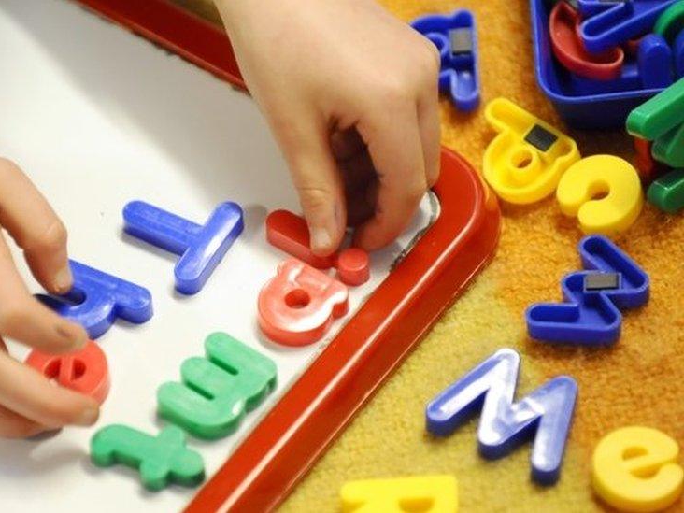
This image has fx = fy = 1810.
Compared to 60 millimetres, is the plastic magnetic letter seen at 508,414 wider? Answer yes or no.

no

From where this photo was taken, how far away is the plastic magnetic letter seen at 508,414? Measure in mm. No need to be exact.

The plastic magnetic letter seen at 508,414 sits about 519 millimetres away.

